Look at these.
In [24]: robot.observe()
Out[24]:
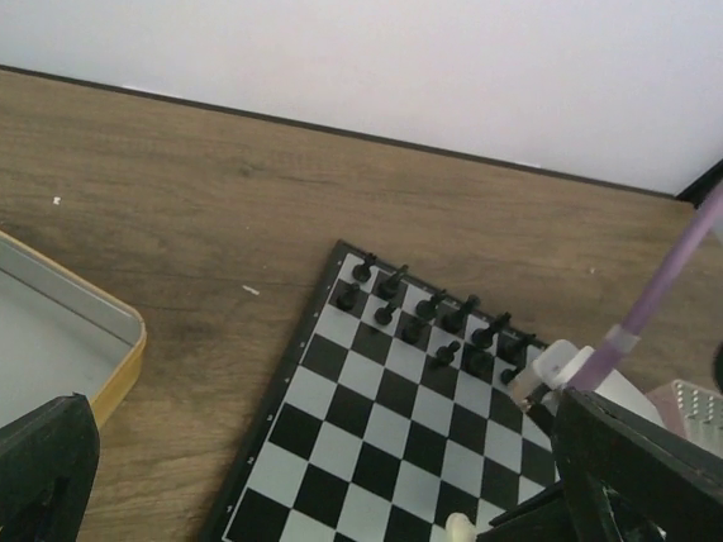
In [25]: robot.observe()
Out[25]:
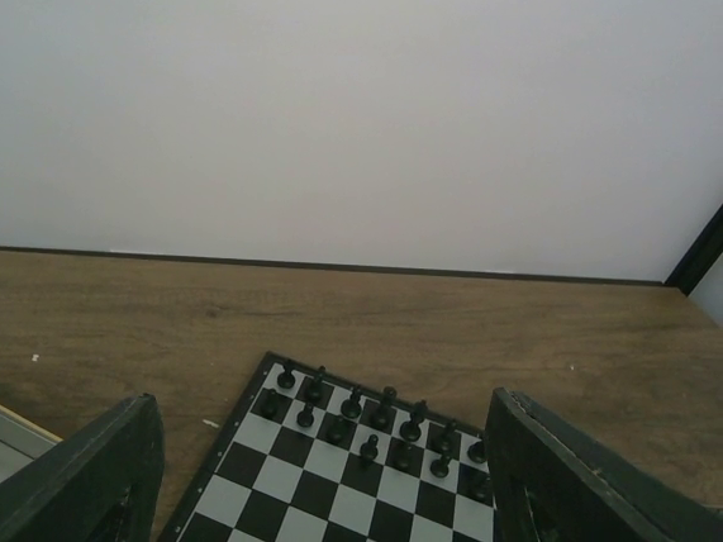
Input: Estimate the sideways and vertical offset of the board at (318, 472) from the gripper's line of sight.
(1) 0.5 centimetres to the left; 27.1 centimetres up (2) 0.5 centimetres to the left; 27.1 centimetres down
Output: 2
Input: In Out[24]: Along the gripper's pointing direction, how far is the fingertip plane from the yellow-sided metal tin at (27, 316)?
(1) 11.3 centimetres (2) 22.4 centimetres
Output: 2
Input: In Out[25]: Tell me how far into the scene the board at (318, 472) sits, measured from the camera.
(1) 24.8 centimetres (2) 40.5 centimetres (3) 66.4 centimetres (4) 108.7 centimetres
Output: 2
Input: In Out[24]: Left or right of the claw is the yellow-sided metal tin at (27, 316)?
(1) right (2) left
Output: 2
